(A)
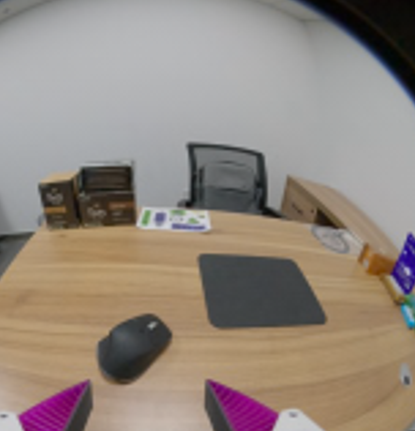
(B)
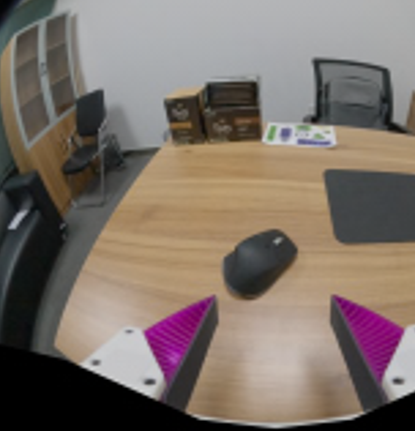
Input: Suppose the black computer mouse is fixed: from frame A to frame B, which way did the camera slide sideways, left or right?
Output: left
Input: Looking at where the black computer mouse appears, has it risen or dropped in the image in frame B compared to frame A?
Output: risen
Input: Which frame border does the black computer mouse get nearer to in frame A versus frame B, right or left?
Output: left
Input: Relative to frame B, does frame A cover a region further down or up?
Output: up
